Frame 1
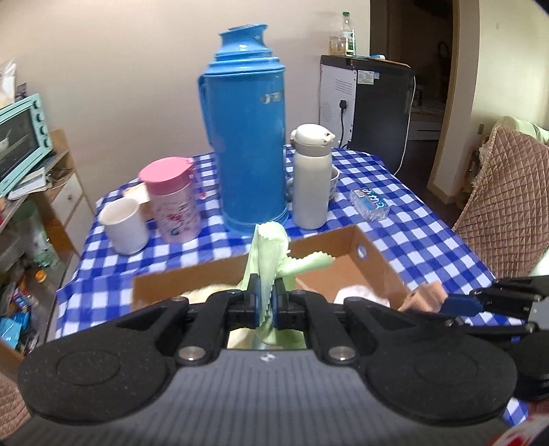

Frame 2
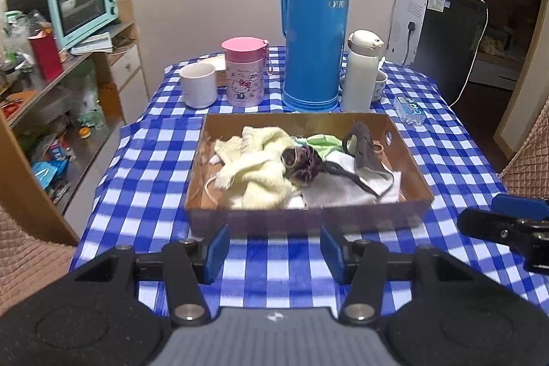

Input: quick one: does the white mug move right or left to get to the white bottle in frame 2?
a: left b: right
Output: b
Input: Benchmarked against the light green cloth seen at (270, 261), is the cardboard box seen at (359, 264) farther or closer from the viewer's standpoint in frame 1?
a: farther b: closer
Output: a
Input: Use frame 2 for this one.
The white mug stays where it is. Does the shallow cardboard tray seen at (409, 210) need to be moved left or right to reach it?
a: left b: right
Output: a
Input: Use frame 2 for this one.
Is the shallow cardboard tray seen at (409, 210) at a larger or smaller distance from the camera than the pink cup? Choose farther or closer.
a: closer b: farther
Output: a
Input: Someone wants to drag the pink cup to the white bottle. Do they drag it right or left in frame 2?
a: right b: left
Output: a
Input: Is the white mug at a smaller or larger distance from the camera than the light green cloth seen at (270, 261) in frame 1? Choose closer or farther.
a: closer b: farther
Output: b
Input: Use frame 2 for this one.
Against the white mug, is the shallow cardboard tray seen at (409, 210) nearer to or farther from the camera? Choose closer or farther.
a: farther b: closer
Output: b
